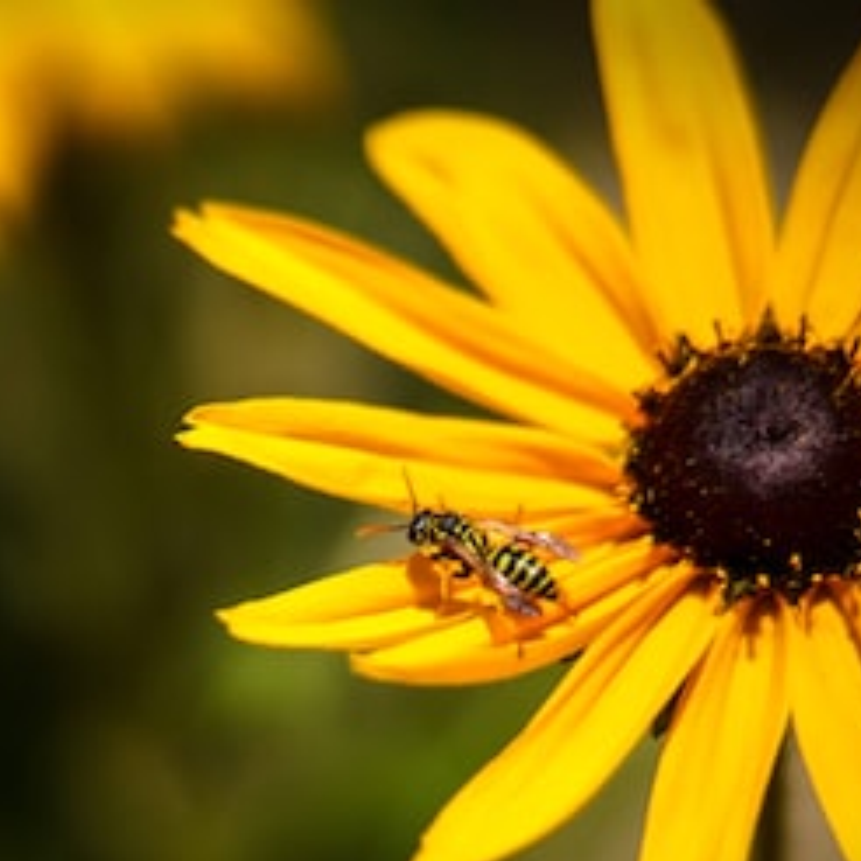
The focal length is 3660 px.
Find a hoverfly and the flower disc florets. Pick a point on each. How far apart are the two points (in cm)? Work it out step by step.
Hoverfly: at (488, 554), depth ≈ 20.2 cm
Flower disc florets: at (771, 463), depth ≈ 20.8 cm
Offset across the image ≈ 1.7 cm
Depth offset = 20.8 - 20.2 = 0.6 cm
Distance = √(offset across the image² + depth offset²) = √(1.7² + 0.6²) = 1.8 cm
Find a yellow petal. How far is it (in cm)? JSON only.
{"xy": [407, 320], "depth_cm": 21.4}
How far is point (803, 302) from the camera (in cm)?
21.3
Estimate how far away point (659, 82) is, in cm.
21.9
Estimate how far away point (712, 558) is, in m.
0.205
